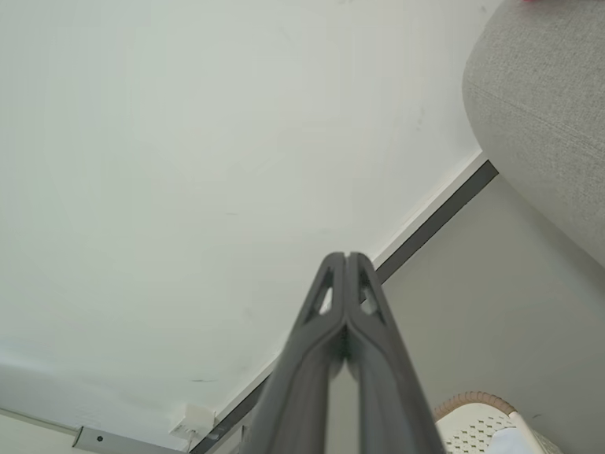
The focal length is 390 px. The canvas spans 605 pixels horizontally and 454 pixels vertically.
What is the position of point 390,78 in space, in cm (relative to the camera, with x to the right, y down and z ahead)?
(14.8, -25.2, 64.5)

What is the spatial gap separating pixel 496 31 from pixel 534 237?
0.373m

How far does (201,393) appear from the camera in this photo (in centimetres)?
105.3

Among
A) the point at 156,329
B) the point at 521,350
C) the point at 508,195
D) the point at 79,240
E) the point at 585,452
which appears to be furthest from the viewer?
the point at 156,329

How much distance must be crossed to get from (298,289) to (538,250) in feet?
1.648

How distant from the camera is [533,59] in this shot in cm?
28.9

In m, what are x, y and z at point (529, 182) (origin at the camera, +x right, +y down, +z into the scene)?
(0.204, -0.041, 0.326)

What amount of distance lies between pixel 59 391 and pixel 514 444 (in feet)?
3.484

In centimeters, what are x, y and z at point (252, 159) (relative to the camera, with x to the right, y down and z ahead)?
(-9.0, -12.2, 71.5)

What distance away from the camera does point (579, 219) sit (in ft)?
0.874

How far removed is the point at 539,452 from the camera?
0.298 m

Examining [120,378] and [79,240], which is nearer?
[79,240]

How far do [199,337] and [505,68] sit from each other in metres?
0.850

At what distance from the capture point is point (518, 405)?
1.586 feet

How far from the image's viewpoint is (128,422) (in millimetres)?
1101

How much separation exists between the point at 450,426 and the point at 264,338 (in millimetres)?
590

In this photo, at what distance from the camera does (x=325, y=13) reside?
59.5 cm

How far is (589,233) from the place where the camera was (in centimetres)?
26.3

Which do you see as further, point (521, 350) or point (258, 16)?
point (258, 16)

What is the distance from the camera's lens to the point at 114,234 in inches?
31.06

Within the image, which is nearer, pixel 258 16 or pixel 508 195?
pixel 258 16

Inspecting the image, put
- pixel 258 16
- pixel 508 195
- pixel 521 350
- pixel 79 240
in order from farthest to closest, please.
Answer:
pixel 79 240
pixel 508 195
pixel 258 16
pixel 521 350

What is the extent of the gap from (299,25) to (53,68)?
1.254ft
